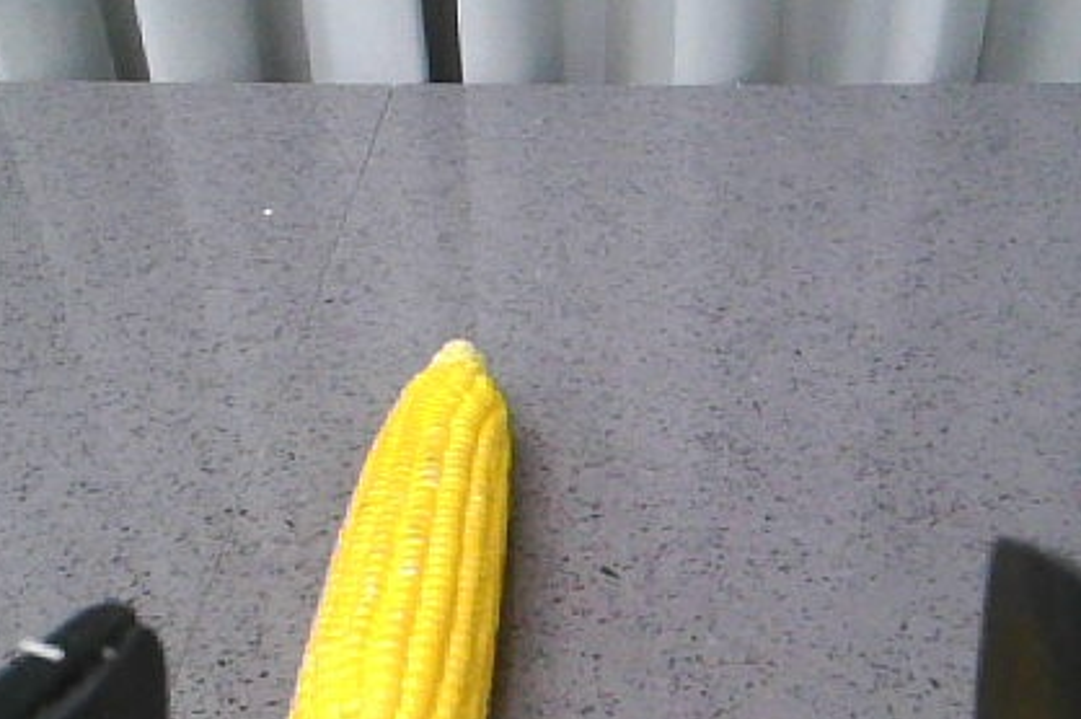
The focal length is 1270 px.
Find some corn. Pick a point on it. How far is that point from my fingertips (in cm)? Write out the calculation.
Where the fingertips would meet: pixel (588, 686), depth ≈ 11.7 cm
Corn: pixel (389, 715), depth ≈ 29.8 cm
Forward = object depth − fingertip depth = 29.8 − 11.7 = 18.1 cm
Right of the fingertips ≈ -4.2 cm
Down from the fingertips ≈ 5.6 cm
Straight-line distance = √(forward² + right² + down²) = √(18.1² + (-4.2)² + 5.6²) = 19.4 cm
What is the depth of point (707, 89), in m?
0.685
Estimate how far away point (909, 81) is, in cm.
69.5
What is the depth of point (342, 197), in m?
0.596
